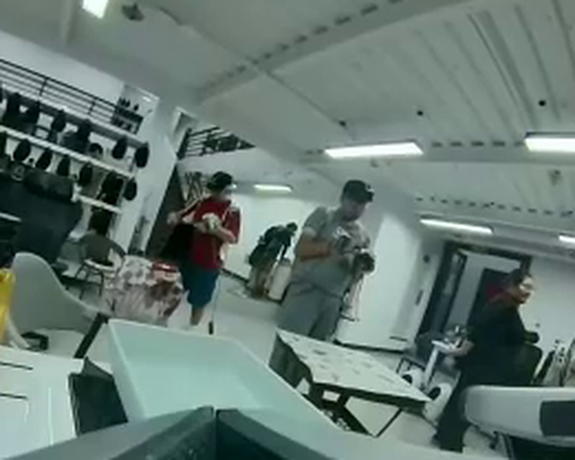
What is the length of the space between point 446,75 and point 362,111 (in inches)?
43.95

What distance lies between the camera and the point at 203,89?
4.072 m

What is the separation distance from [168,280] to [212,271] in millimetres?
466

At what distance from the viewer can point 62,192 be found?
5.636 ft

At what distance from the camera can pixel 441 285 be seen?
18.085 ft

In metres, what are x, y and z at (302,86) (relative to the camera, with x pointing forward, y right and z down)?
(3.509, 0.201, -1.534)

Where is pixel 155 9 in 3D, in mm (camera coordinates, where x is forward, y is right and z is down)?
(2496, -1064, -1973)

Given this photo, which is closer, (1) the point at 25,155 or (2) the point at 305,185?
(1) the point at 25,155

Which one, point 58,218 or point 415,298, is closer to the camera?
point 58,218

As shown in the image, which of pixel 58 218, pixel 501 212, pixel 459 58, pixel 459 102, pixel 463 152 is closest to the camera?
pixel 58 218

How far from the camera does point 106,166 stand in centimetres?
302.2

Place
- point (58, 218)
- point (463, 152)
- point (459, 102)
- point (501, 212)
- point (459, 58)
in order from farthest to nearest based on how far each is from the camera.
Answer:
1. point (501, 212)
2. point (463, 152)
3. point (459, 102)
4. point (459, 58)
5. point (58, 218)

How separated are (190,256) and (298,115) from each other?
2403 mm

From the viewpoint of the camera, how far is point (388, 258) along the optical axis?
17.456 feet

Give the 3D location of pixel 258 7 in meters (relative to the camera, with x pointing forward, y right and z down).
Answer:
(2.439, -0.159, -1.791)

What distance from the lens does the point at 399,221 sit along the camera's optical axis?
5412mm

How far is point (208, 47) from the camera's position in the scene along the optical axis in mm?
3164

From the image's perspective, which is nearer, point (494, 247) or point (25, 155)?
point (25, 155)

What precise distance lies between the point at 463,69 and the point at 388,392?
8.296ft

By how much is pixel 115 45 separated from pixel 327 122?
2.712 metres

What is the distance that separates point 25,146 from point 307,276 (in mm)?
2845

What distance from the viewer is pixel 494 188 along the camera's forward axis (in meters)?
4.470

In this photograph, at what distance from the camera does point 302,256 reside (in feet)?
6.830
